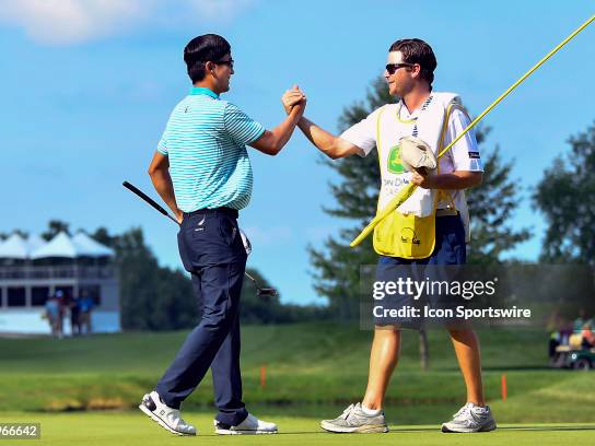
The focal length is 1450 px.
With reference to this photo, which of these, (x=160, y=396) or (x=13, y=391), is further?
(x=13, y=391)

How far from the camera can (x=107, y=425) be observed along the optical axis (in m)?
11.1

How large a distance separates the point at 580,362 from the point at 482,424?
3394cm

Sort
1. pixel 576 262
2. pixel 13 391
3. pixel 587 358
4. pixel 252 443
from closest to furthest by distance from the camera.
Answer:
pixel 252 443
pixel 13 391
pixel 587 358
pixel 576 262

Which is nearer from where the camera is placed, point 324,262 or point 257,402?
point 257,402

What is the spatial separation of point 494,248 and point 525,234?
1437mm

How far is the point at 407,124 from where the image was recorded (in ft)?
27.2

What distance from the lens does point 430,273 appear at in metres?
8.37

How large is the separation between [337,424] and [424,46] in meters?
2.24

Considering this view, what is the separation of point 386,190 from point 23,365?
42808 mm

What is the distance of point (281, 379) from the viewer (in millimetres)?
38501

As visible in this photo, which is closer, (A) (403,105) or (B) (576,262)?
(A) (403,105)

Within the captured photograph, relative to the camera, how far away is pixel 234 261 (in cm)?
802

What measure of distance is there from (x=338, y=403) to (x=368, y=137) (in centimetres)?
2872

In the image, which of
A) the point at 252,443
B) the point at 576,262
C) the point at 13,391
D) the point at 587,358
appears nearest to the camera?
the point at 252,443

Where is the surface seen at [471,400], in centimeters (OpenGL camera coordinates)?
(101, -103, -834)

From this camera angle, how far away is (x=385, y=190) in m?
8.38

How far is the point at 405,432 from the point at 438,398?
92.2 ft

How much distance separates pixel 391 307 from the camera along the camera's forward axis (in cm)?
844

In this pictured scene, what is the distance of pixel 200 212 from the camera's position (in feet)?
26.4

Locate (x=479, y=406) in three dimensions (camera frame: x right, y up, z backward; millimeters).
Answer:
(1055, -1061, -8373)

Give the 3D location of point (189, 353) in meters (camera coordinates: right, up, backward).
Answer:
(-0.60, -0.72, -8.00)

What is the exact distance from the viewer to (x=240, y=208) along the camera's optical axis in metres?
8.08
